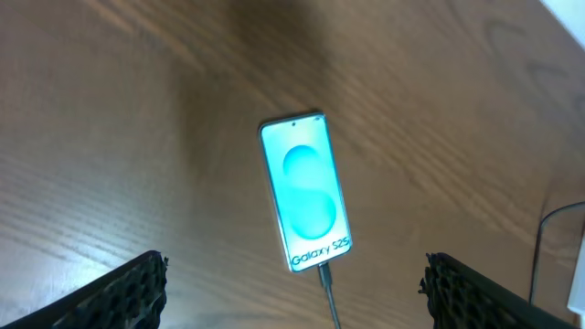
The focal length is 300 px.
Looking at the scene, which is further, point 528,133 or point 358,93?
point 528,133

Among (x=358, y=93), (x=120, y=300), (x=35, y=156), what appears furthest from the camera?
(x=358, y=93)

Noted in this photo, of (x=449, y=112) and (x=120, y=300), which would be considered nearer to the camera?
(x=120, y=300)

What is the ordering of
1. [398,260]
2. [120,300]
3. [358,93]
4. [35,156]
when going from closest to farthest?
[120,300]
[35,156]
[358,93]
[398,260]

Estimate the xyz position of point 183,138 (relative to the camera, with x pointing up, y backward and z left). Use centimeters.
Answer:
(2.3, -25.1, 9.4)

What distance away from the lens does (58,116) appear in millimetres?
217

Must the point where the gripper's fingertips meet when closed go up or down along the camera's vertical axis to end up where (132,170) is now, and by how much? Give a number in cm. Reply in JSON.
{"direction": "up", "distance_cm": 2.9}

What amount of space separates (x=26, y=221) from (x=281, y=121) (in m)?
0.21

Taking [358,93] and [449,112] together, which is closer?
[358,93]

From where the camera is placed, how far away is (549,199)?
1.519 feet

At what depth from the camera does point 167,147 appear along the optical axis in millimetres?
246

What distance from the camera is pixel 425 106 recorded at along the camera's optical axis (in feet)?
1.17

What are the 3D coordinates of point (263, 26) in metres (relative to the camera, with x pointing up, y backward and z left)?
(0.129, -0.277, 0.029)

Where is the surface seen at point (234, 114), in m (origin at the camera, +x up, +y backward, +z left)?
(0.045, -0.268, 0.054)

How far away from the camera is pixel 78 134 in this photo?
22.2 centimetres

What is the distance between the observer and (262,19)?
0.906ft

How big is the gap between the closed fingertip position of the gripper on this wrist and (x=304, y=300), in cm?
22.7

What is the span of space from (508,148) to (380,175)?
0.23 meters

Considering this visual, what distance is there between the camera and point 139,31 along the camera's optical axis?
0.24m

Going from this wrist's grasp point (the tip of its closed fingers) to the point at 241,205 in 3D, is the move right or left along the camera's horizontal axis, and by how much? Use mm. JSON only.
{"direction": "left", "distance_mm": 47}

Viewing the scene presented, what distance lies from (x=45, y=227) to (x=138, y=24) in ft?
0.56

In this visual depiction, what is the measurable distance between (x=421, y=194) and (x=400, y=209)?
3.6 cm

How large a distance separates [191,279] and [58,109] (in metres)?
0.17

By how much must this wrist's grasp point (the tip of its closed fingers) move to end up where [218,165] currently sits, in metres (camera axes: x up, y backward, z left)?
(0.033, -0.167, 0.067)

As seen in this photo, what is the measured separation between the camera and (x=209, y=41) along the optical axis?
0.846 feet

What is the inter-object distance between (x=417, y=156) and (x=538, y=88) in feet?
0.88

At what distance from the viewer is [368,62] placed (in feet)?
1.06
